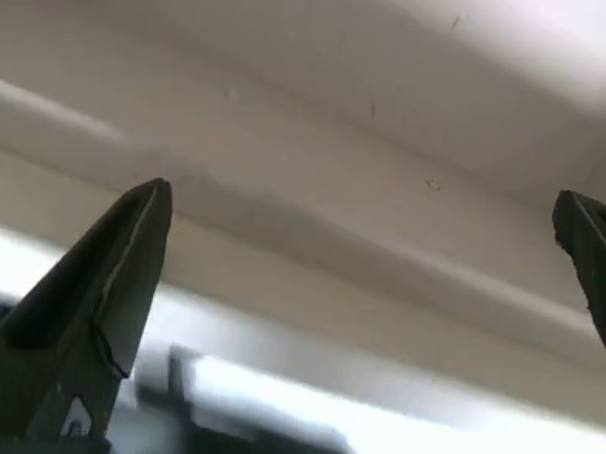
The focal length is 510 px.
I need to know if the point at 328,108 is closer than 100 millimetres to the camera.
nope
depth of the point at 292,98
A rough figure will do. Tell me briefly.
265 millimetres, roughly.
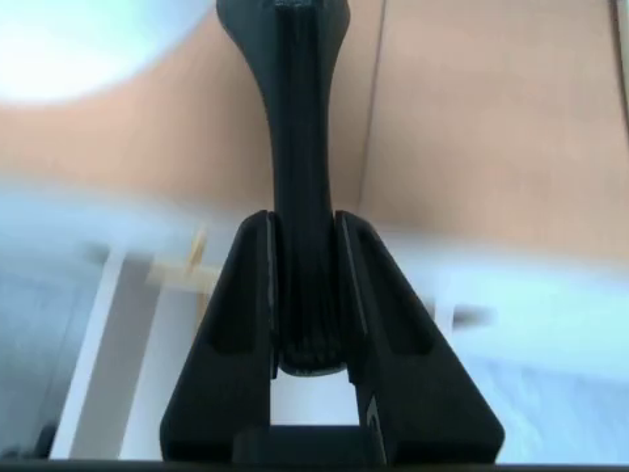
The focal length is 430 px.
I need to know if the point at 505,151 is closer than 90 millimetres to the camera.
nope
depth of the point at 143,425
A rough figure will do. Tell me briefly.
501 millimetres, roughly.
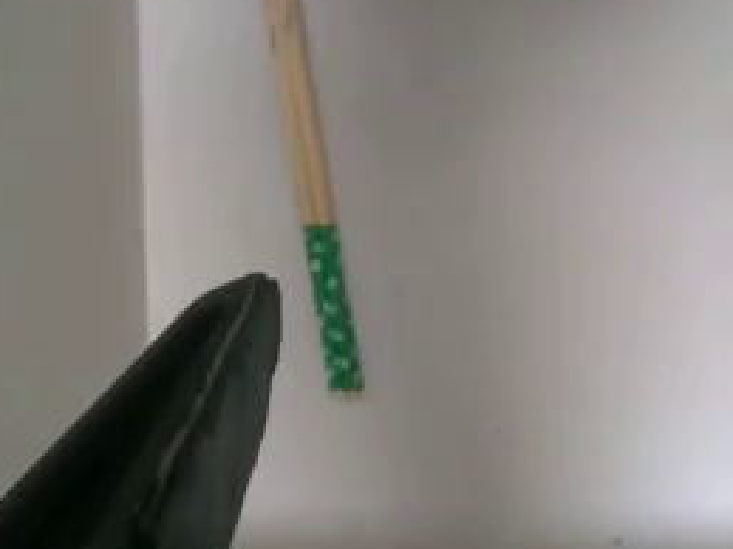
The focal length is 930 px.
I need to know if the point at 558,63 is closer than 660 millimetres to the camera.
yep
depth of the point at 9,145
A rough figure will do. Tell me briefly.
328 millimetres, roughly.
